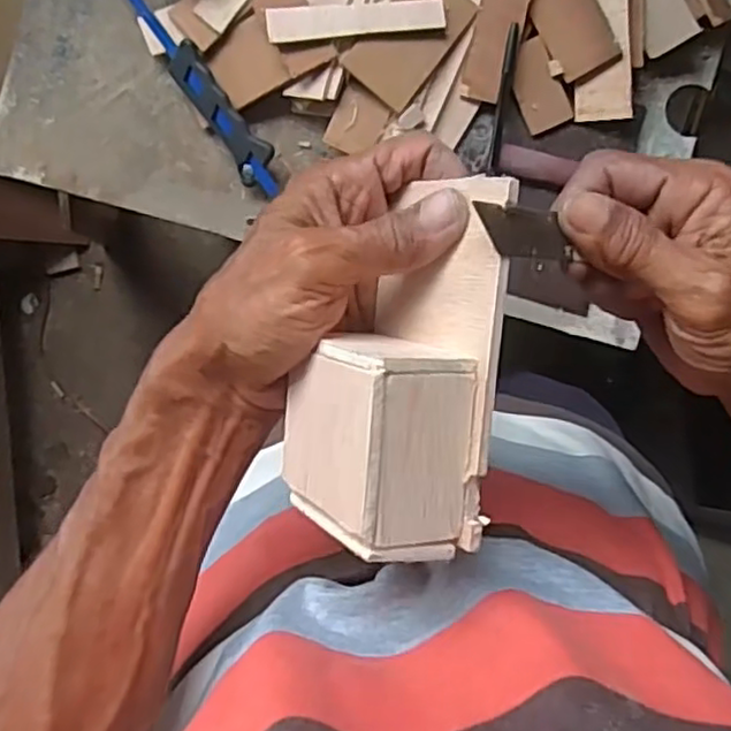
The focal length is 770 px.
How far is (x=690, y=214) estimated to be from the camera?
0.267 metres

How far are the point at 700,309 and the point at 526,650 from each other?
12.8 cm

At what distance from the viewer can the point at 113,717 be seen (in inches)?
12.08

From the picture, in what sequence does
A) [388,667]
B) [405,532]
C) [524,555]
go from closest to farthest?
[405,532]
[388,667]
[524,555]

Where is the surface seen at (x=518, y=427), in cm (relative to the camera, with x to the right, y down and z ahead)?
(9.4, 3.7, 47.0)

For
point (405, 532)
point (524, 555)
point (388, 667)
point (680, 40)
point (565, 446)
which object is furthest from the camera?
point (680, 40)

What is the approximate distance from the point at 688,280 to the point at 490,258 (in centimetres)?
6.9

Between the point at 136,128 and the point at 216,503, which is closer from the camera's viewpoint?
the point at 216,503

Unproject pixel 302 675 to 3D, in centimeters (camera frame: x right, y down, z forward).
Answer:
(-2.1, 10.4, 27.5)

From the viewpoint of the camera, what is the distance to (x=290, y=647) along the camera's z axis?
291mm

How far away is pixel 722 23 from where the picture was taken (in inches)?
22.46

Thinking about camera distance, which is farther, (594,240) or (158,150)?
(158,150)

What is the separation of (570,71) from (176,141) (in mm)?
332

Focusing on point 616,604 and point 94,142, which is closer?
point 616,604

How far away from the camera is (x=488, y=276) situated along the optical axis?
250mm

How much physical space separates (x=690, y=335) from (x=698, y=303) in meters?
0.015

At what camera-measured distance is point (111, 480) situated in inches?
11.76

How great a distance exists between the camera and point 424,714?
0.849ft

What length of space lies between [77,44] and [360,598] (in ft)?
1.773

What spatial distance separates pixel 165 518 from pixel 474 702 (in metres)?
0.129

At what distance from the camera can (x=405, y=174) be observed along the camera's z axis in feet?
0.942

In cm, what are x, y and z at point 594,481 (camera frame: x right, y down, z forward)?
(12.8, 6.4, 42.8)

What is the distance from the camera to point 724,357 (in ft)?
0.853
